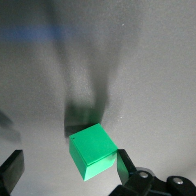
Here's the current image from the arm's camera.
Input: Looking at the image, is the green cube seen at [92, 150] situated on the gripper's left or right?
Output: right
